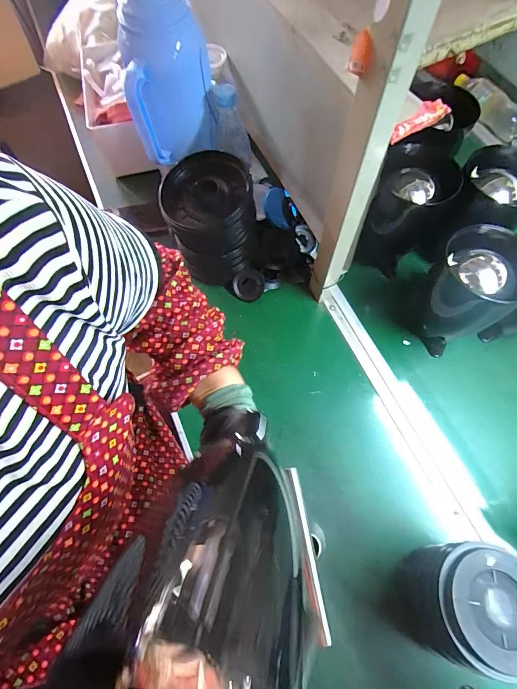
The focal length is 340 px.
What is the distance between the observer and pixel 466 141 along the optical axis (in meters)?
0.803

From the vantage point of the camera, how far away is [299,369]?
60.3 centimetres

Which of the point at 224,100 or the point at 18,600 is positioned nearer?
the point at 18,600

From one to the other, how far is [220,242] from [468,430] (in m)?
0.520

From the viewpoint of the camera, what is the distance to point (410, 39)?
0.266 metres

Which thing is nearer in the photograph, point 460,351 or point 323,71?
point 323,71

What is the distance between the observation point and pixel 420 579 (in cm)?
46.6

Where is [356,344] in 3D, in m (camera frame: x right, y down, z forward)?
(0.180, 0.000, 0.621)

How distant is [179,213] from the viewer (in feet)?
1.750

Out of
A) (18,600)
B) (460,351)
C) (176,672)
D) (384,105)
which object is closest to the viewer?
(176,672)

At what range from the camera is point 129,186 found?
0.775 meters

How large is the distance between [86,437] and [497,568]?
0.462m

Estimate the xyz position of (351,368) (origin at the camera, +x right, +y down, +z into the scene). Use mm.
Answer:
(166, 43, 603)

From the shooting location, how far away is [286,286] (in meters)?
0.660

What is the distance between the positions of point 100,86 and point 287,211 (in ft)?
1.661

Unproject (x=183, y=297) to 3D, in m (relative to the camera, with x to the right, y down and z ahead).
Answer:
(-0.090, -0.057, 0.409)

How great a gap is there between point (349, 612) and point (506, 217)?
628 millimetres

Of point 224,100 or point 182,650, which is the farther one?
point 224,100

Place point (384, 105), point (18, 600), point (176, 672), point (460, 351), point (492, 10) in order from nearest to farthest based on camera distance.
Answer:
1. point (176, 672)
2. point (18, 600)
3. point (384, 105)
4. point (492, 10)
5. point (460, 351)

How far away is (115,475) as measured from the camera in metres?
0.298

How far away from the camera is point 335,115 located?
0.483m

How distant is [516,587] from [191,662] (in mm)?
390

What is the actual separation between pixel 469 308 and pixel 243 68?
59.9 centimetres
